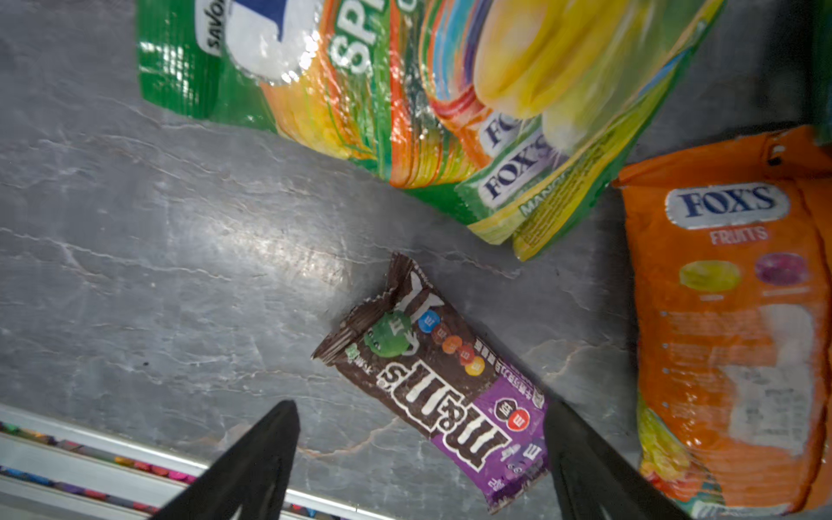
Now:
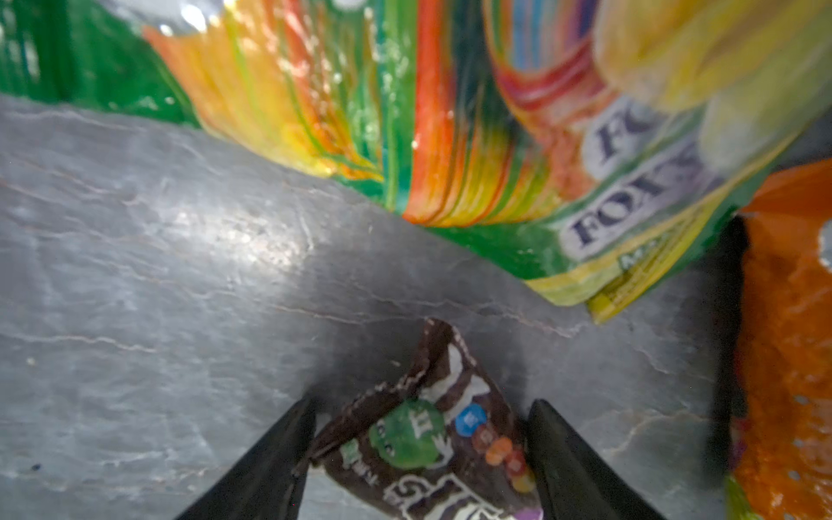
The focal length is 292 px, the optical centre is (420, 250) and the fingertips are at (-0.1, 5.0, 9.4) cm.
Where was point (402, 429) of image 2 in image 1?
[384, 331]
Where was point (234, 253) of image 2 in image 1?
[286, 213]
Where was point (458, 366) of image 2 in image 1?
[418, 286]
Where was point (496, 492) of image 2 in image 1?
[454, 375]
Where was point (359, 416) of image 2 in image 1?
[355, 322]
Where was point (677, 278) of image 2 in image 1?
[587, 236]
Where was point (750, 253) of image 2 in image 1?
[626, 213]
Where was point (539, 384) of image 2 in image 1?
[493, 315]
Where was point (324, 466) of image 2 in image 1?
[336, 366]
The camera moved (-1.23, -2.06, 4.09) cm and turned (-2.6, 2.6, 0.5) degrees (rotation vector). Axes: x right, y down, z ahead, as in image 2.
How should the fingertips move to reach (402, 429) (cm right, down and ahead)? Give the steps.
Same point in image 1: (384, 331)
Lens distortion: small
With the camera's turn undone = (384, 331) rotated by (2.6, -2.6, -0.5) degrees = (372, 318)
Shift in y = 318 - 429 = -111 px
Pixels from centre = 318 - 250 = 68 px
Depth = (focal length · move down - pixels from centre · move ahead) / shift = (292 · (-2.06) - 68 · 4.09) / (-111) = (-601.52 - 278.12) / (-111) = -879.64 / (-111) = 7.9 cm
Right of the camera ≈ -0.5 cm
Down from the camera ≈ 4.6 cm
From the fingertips = (right, down, depth) - fingertips = (-0.5, 4.6, 7.9) - (-0.1, 5.0, 9.4) = (-0.4, -0.4, -1.5) cm
Is that point where the fingertips would close? maybe
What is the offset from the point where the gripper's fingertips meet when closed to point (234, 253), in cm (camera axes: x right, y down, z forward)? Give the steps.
Same point in image 1: (286, 213)
Lens distortion: small
With the camera's turn undone = (286, 213) rotated by (2.6, -2.6, -0.5) degrees = (268, 200)
Shift in y = 200 - 253 = -53 px
Pixels from centre = 200 - 250 = -50 px
Depth = (focal length · move down - pixels from centre · move ahead) / shift = (292 · (-2.06) - (-50) · 4.09) / (-53) = (-601.52 - (-204.5)) / (-53) = -397.02 / (-53) = 7.5 cm
Right of the camera = (x - centre x) · depth / focal length = (234 - 420) · 7.5 / 292 = -4.8 cm
Down from the camera = (y - centre y) · depth / focal length = (253 - 250) · 7.5 / 292 = 0.1 cm
From the fingertips = (right, down, depth) - fingertips = (-4.8, 0.1, 7.5) - (-0.1, 5.0, 9.4) = (-4.7, -4.9, -1.9) cm
Is that point where the fingertips would close? no
